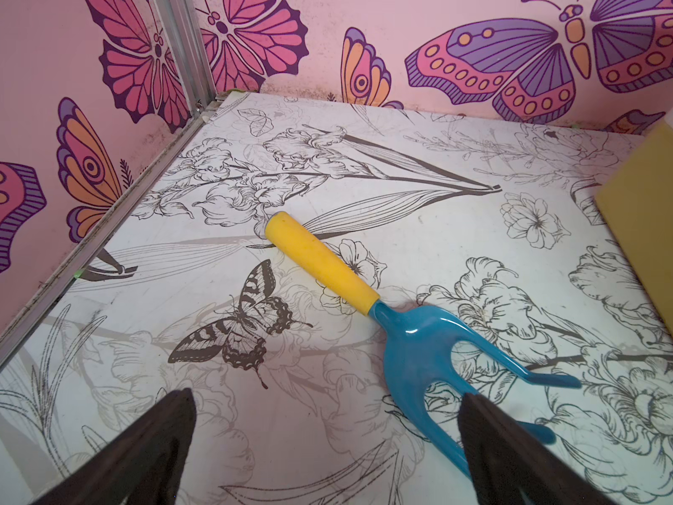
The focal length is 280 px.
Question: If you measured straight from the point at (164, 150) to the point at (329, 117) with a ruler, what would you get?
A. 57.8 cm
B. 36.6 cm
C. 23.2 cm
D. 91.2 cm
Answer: C

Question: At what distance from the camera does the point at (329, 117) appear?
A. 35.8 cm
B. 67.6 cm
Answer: A

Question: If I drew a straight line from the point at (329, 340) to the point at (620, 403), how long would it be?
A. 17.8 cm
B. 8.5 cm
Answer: A

